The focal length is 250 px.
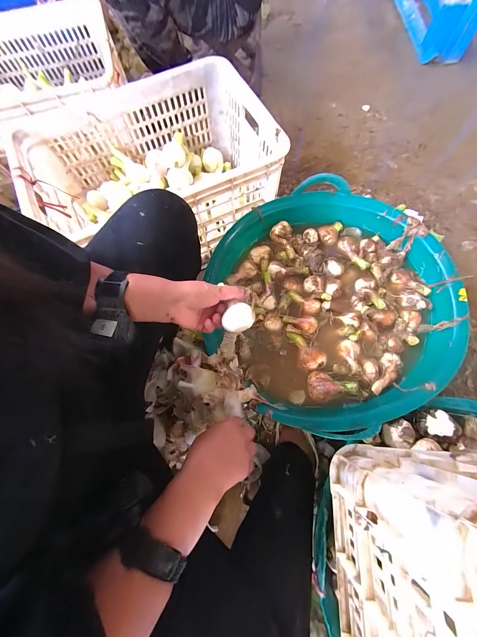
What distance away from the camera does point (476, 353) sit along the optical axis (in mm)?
643

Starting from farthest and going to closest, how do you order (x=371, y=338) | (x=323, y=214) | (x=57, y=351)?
(x=323, y=214), (x=371, y=338), (x=57, y=351)

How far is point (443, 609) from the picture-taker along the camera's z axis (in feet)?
0.564

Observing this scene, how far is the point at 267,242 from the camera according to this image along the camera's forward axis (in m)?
0.638

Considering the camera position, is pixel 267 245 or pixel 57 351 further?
pixel 267 245

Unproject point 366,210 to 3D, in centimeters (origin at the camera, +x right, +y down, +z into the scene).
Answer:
(31.5, -26.3, 60.3)

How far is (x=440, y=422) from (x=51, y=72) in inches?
56.46

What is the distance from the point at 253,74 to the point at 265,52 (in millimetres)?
172

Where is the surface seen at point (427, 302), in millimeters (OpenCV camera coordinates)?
(423, -35, 551)

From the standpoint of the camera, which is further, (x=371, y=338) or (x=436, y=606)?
(x=371, y=338)

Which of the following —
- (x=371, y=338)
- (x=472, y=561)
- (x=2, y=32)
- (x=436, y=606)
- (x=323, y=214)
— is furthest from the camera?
(x=2, y=32)

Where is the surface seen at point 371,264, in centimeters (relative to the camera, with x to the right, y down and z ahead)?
(32.5, -13.1, 59.9)

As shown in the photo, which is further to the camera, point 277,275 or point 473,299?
point 473,299

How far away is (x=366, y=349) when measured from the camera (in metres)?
0.559

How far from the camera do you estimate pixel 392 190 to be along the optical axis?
2.640ft

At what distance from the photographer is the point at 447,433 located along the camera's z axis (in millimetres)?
434

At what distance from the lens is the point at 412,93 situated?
973 millimetres

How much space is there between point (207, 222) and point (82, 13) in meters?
0.762

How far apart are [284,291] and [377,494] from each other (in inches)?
16.61

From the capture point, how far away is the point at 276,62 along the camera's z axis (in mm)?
1071

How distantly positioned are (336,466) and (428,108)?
119.9cm

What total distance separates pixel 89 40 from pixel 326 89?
0.809 m

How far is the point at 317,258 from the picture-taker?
610 mm
